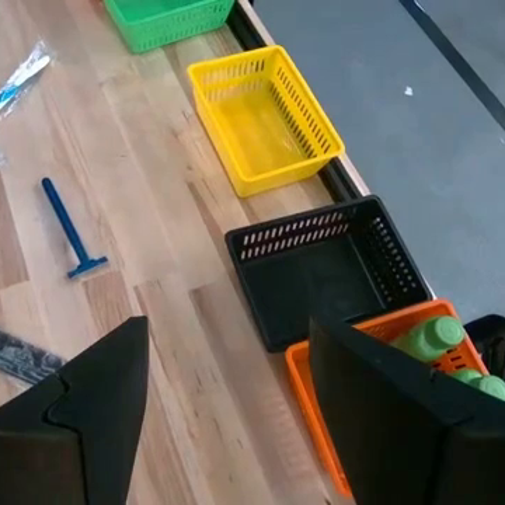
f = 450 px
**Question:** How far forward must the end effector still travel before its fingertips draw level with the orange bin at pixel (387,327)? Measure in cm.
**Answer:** ~23.7 centimetres.

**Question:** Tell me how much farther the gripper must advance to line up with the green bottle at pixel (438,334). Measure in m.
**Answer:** ~0.189 metres.

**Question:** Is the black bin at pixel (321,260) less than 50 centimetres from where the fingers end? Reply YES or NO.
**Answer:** YES.

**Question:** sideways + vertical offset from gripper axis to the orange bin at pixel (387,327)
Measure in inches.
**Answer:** 6.0 inches right / 5.4 inches down.

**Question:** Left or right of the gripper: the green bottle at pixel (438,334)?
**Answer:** Right.

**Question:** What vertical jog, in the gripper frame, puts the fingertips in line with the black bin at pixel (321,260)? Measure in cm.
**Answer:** 11.1 centimetres down.

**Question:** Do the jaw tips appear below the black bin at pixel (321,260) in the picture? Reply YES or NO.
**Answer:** YES.

